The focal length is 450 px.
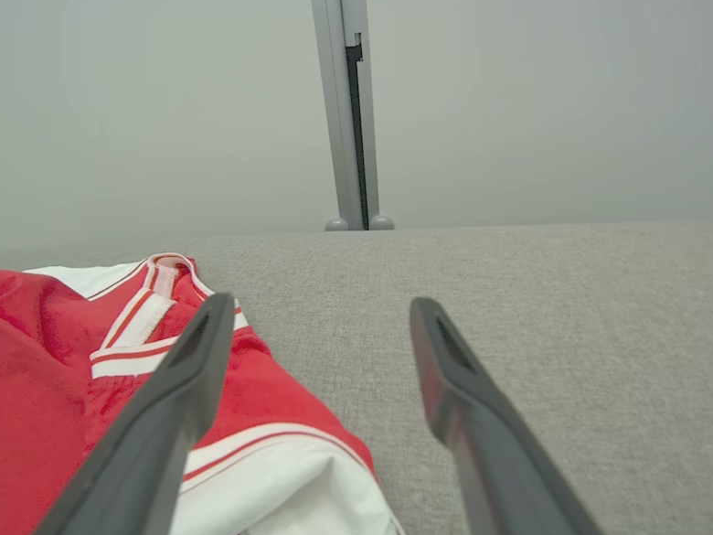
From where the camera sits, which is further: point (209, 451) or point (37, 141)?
point (37, 141)

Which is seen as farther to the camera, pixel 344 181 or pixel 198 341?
pixel 344 181

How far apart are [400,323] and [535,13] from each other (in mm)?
480

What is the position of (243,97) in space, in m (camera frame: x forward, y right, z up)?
(0.650, -0.164, 0.246)

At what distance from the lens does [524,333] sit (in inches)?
10.49

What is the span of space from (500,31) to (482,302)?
43.3 centimetres

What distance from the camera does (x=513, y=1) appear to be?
560mm

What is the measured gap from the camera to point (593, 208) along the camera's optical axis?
0.67 metres

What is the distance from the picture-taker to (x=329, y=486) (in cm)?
15.6

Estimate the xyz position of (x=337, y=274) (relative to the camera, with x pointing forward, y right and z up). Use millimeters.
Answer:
(343, -15, -5)

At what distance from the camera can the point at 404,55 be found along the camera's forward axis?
0.60 m

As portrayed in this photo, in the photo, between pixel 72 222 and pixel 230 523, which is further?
pixel 72 222

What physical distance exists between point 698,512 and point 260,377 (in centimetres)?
18.9

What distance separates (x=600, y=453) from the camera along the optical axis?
196mm

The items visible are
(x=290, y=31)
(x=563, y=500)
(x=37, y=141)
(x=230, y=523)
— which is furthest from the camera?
(x=37, y=141)

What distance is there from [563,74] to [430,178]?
0.693ft

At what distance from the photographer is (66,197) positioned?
777 mm

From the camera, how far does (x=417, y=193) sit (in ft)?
2.29

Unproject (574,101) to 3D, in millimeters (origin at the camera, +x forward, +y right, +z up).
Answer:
(604, 280, 214)

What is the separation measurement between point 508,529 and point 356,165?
657mm

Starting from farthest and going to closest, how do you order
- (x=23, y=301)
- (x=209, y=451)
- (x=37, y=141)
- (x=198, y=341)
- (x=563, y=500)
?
(x=37, y=141) → (x=23, y=301) → (x=209, y=451) → (x=198, y=341) → (x=563, y=500)

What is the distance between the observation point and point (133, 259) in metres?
0.42

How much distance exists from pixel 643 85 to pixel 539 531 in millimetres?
674
